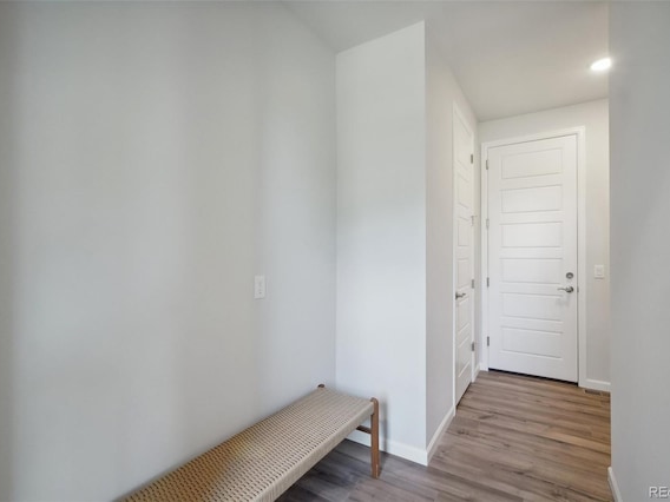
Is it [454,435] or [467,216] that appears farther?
[467,216]

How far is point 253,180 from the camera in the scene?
163cm

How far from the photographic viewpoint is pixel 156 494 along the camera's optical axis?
1.13 metres

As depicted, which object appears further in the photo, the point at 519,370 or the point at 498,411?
the point at 519,370

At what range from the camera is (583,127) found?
9.30ft

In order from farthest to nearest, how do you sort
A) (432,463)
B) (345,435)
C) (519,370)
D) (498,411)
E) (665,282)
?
1. (519,370)
2. (498,411)
3. (432,463)
4. (345,435)
5. (665,282)

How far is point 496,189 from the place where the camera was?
3277mm

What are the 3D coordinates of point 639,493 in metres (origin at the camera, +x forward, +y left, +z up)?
(1.17, -1.23, -0.98)

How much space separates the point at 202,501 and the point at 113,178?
1.19m

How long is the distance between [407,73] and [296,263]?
140 centimetres

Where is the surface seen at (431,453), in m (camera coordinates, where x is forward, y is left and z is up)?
(1.90, -0.62, -1.29)

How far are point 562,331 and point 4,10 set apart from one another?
4.11m

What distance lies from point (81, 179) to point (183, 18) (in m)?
0.82

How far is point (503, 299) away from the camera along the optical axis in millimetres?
3255

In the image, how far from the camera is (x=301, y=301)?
6.33 feet

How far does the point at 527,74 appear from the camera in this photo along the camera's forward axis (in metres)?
2.40

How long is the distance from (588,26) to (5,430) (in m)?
3.33

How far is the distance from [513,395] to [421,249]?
6.37ft

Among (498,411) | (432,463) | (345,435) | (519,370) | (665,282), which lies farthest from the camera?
(519,370)

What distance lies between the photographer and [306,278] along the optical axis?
1.97 m

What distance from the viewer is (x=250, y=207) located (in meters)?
1.62

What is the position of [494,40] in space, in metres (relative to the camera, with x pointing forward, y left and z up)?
(2.01, -1.09, 1.43)

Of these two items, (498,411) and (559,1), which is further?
(498,411)
